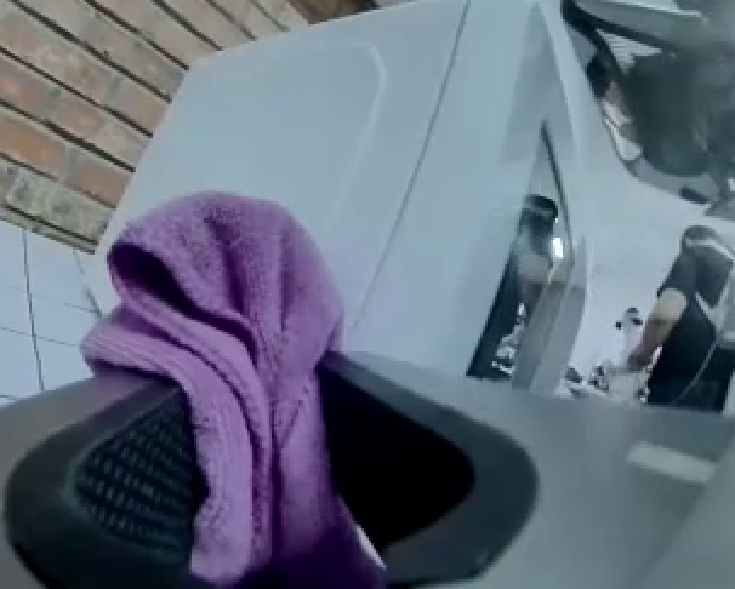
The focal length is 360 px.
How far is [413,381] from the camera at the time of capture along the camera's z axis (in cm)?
10.3

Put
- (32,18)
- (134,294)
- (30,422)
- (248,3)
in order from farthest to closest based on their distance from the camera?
1. (248,3)
2. (32,18)
3. (134,294)
4. (30,422)

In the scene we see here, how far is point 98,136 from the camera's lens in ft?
1.16

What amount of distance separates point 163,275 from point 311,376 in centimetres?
5.3

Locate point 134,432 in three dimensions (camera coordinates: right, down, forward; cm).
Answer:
(-4.6, 3.2, 6.9)

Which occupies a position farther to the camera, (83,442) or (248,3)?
(248,3)

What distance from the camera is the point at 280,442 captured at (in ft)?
0.35

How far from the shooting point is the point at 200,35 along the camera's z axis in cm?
40.4

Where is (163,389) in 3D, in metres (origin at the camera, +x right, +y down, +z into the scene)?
(-0.048, 0.026, 0.083)

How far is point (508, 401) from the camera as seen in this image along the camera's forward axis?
0.297 feet

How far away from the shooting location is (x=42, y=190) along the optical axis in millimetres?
326

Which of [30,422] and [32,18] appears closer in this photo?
[30,422]

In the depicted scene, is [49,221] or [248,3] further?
[248,3]

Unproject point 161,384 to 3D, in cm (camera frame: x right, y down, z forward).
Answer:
(-4.9, 2.5, 8.5)

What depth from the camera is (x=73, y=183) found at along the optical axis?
0.35 meters

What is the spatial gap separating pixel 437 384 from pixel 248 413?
0.164ft

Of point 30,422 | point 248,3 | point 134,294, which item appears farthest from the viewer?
point 248,3

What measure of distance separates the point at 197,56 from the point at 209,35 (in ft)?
0.14

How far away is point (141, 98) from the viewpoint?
38.0 centimetres

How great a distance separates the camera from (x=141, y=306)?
0.291 feet

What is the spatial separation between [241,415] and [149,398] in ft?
0.09

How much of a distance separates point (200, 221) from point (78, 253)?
428mm

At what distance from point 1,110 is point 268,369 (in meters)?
0.46
